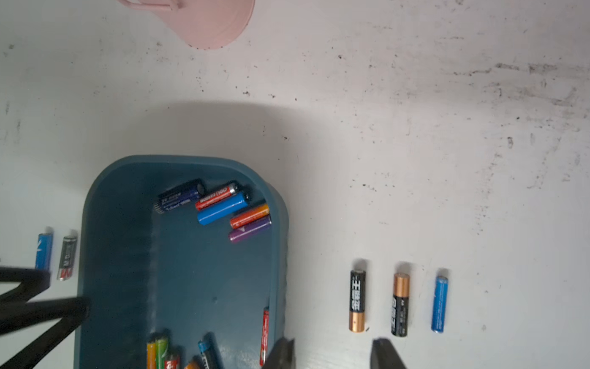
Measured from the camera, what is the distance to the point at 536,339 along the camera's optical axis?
213 millimetres

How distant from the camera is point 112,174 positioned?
0.804 ft

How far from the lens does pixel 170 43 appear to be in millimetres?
308

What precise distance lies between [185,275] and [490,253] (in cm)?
28.3

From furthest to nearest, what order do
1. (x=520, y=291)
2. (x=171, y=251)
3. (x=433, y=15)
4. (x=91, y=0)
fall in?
(x=91, y=0), (x=171, y=251), (x=433, y=15), (x=520, y=291)

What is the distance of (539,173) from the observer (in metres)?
0.219

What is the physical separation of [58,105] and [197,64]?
164mm

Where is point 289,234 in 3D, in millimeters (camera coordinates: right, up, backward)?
(-3, -44, -270)

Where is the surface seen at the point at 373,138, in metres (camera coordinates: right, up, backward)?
(0.073, 0.038, -0.254)

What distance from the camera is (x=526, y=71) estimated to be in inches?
8.86

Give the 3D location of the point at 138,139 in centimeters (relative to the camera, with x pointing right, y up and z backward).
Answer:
(-15.8, 4.2, -31.3)

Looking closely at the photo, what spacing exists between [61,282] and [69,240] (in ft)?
0.142

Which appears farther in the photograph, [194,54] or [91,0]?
[91,0]

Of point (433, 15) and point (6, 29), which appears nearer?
point (433, 15)

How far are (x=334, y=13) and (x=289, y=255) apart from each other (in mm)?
216

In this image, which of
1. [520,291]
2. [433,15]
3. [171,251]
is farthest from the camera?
[171,251]

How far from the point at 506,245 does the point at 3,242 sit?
0.515 meters

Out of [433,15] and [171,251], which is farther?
[171,251]

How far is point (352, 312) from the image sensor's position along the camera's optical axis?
240 mm

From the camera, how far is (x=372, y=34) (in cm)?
25.9

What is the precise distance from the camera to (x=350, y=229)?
256 mm

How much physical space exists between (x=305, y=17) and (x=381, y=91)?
0.099m

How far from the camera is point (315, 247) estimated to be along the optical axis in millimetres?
263
